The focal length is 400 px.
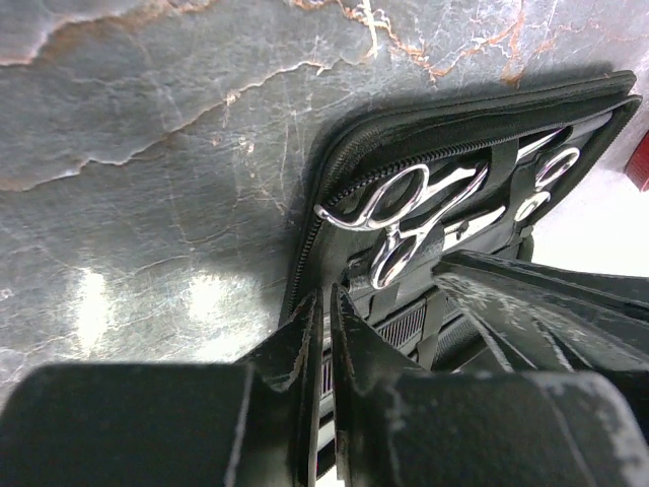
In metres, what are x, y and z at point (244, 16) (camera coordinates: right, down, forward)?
(-0.015, -0.041, 0.071)

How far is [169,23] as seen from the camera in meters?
0.064

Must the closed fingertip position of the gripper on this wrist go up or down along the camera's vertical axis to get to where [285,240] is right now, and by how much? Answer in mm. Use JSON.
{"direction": "up", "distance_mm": 20}

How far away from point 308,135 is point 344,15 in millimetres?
28

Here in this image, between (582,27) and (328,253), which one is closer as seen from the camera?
(328,253)

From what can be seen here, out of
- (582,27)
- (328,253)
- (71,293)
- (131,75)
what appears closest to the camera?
(131,75)

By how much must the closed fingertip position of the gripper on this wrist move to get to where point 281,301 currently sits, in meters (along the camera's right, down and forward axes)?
(-0.017, 0.003, 0.001)

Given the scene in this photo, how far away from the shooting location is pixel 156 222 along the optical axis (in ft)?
0.294

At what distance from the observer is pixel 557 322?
0.123 meters

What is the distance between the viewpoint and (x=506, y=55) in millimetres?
135

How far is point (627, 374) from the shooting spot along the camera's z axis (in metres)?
0.116

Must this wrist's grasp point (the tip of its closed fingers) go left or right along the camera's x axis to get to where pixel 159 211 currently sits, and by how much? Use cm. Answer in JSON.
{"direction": "left", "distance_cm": 3.6}

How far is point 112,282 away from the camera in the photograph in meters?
0.093

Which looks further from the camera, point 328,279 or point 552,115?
point 552,115

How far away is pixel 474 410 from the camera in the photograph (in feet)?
0.105

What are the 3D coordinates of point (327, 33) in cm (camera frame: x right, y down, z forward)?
(-0.1, -4.5, 8.5)

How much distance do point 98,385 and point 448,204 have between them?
13.9cm

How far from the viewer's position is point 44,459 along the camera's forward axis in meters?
0.030

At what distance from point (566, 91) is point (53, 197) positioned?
0.191 m

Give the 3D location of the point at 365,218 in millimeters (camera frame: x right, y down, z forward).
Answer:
(10, -8, 119)

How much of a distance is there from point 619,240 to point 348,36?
765 mm

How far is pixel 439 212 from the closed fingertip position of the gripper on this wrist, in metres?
0.053

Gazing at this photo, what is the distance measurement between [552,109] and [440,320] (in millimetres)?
135

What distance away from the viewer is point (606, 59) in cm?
19.4

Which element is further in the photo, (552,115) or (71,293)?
(552,115)

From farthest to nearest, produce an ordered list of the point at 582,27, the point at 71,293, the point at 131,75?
1. the point at 582,27
2. the point at 71,293
3. the point at 131,75
